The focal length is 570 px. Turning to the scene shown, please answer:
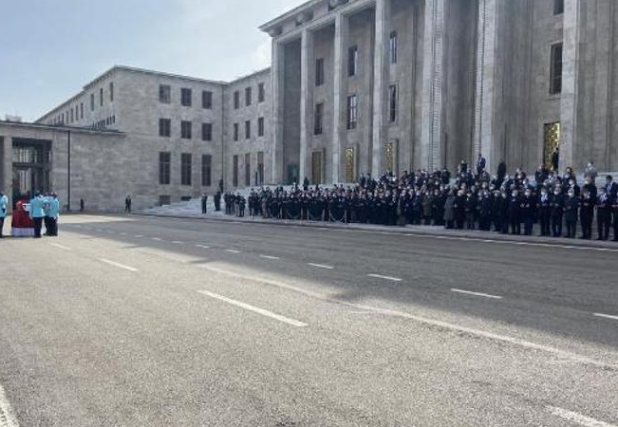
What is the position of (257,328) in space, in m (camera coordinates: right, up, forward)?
(-0.57, -1.27, 6.35)

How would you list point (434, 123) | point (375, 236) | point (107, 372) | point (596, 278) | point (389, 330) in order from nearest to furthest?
point (107, 372) < point (389, 330) < point (596, 278) < point (375, 236) < point (434, 123)

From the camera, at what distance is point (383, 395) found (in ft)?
13.9

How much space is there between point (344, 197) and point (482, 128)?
10.6 metres

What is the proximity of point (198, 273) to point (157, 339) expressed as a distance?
4.97 meters

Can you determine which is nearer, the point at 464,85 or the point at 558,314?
the point at 558,314

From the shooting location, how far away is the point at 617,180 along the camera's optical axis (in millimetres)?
25130

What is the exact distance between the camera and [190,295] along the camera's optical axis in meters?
8.51

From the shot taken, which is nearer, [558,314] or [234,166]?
[558,314]

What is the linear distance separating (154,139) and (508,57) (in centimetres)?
4418

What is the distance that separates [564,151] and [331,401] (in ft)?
100.0

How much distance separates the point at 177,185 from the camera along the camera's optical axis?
228ft

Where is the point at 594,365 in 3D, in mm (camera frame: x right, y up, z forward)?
(2442, -1302, 4929)

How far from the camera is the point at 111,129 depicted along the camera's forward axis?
6538 cm

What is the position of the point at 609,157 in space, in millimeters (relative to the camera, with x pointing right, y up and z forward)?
(16502, 3049, 31417)

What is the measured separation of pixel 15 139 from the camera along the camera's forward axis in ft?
193

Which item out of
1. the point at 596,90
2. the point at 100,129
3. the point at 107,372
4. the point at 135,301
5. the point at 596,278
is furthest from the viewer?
the point at 100,129

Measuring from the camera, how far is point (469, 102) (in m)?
40.1

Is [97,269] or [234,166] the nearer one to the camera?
[97,269]

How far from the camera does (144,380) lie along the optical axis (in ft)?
15.2

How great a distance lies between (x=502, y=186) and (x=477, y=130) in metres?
13.5

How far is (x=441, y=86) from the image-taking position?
126 ft

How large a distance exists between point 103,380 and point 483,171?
961 inches
